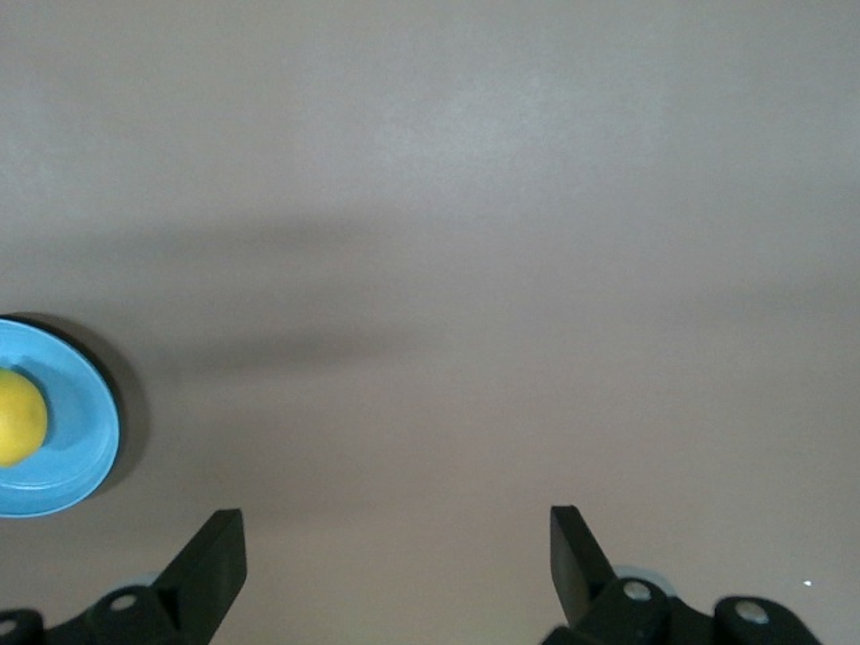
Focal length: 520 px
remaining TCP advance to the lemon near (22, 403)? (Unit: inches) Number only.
11.2
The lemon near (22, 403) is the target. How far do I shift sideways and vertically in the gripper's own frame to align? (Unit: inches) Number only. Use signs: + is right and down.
-13.5, 1.6
